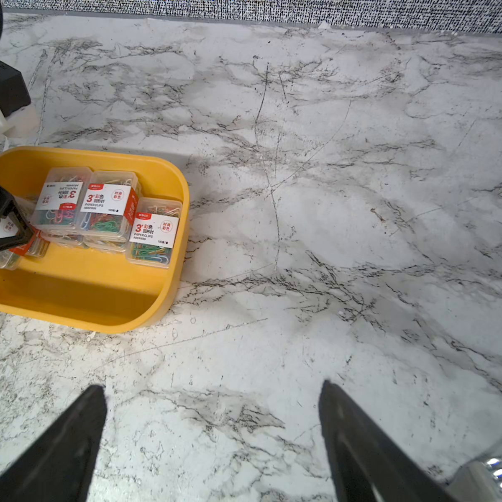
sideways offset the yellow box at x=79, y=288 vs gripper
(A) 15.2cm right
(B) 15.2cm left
B
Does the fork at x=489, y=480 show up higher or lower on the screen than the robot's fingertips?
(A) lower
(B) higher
A
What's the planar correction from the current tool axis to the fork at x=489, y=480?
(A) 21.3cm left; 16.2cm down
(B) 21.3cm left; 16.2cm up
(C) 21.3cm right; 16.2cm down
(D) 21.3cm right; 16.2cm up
C
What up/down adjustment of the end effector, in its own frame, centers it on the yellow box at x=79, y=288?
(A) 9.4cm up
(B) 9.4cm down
B
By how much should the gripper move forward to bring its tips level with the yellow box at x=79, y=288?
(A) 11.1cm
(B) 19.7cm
B
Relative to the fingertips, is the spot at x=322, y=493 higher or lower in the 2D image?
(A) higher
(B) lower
B
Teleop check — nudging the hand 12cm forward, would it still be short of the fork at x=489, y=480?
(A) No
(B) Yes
A
